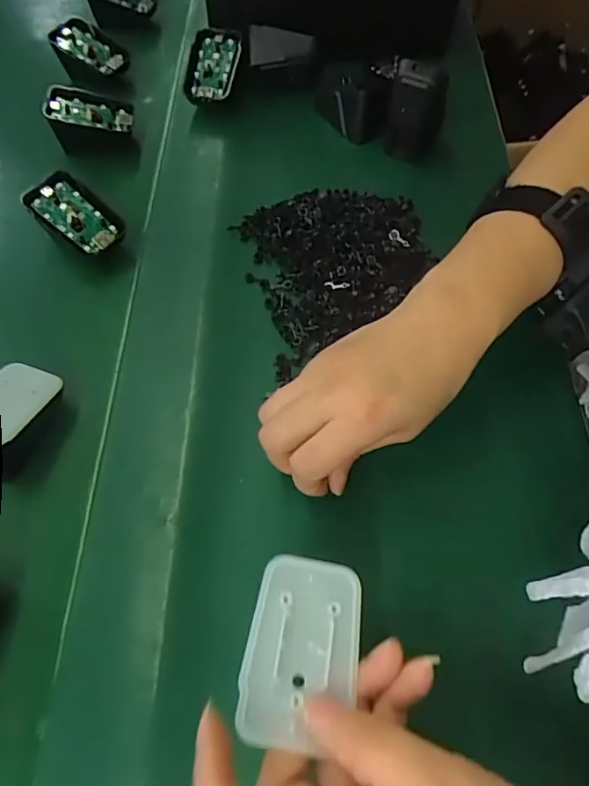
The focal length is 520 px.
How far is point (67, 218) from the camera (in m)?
0.38
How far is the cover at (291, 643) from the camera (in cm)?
21.3
